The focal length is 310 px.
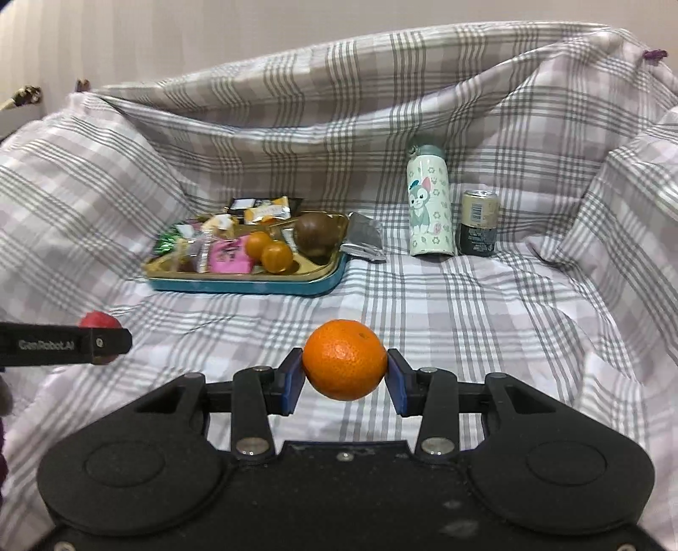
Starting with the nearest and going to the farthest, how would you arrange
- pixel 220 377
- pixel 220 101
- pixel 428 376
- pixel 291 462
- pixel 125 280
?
pixel 291 462
pixel 428 376
pixel 220 377
pixel 125 280
pixel 220 101

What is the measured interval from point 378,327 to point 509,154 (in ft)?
1.05

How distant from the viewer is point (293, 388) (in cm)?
10.3

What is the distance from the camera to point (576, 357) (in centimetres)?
24.2

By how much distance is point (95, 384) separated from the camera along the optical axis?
24.2cm

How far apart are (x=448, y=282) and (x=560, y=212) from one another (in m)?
0.22

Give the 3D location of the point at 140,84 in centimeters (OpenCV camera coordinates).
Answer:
(-39.3, -36.8, 42.4)

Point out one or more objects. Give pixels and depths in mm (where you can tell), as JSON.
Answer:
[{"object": "small can", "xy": [478, 223], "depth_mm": 417}, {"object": "orange mandarin", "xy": [344, 360], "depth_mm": 121}, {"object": "brown round fruit", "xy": [316, 231], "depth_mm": 400}, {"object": "white cat-print bottle", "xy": [429, 204], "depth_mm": 423}, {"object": "red apple", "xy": [100, 321]}, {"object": "silver wrapper", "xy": [363, 240], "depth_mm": 443}]

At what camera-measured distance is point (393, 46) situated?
14.09 inches

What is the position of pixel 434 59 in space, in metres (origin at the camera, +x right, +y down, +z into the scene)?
(0.127, -0.316, 0.369)

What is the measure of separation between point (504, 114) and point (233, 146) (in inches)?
16.70

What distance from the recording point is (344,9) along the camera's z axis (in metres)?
0.36

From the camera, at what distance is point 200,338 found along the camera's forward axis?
31.6 centimetres

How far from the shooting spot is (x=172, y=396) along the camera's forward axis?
7.3 centimetres

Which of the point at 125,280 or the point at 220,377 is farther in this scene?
the point at 125,280

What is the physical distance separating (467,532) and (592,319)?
1.173ft

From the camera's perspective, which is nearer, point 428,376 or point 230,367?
point 428,376

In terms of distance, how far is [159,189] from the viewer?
492 millimetres
